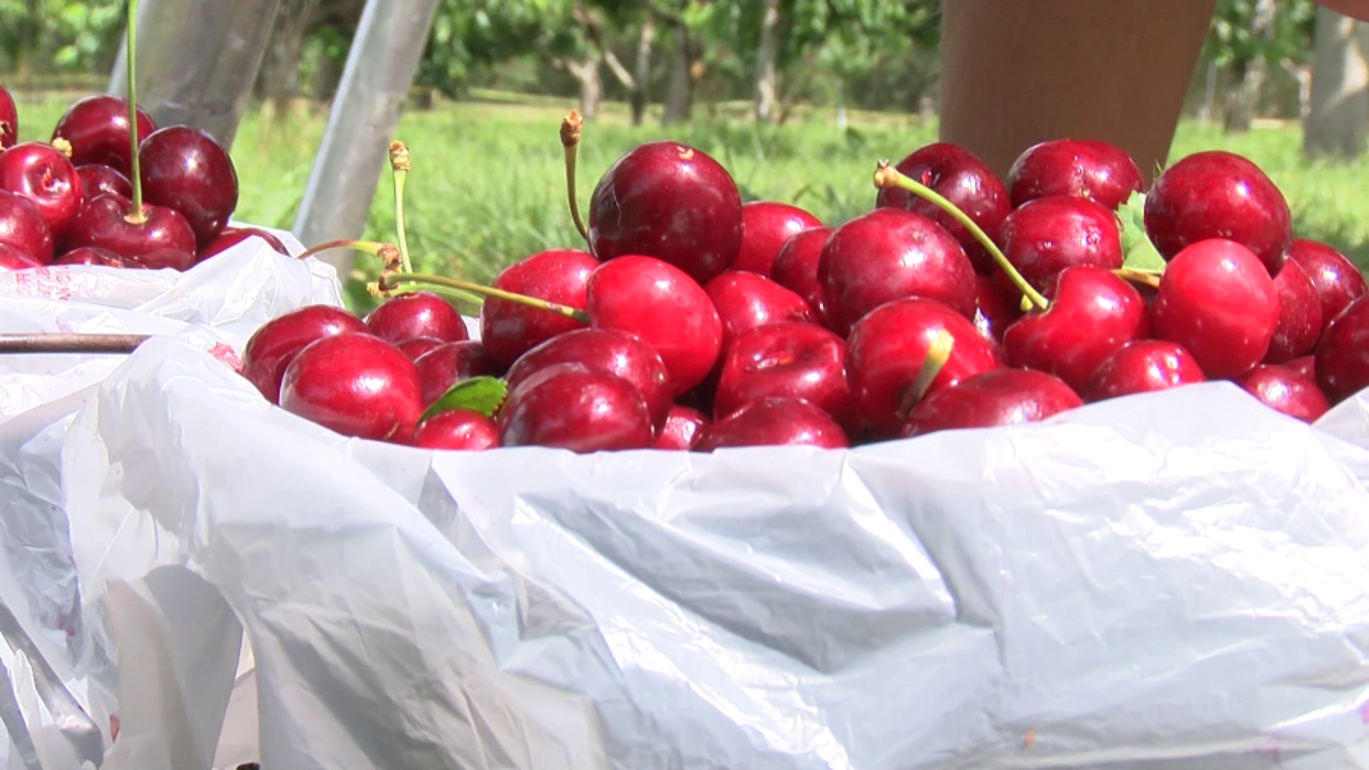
- Length of the straight line joining the cherry stem located at <476, 289> and the red cherry located at <1217, 306>?
- 5.0 inches.
- What width must the gripper clear to close on the red cherry located at <1217, 306>?
- 0.9 inches.
- How long is the cherry located at <992, 402> in reality?
- 1.0 inches.
- Say how far the green leaf located at <470, 397> is from the cherry located at <992, 402>.
- 3.4 inches.
- Which has the larger depth value, the cherry located at <992, 402> or the cherry stem located at <476, 289>?
- The cherry stem.
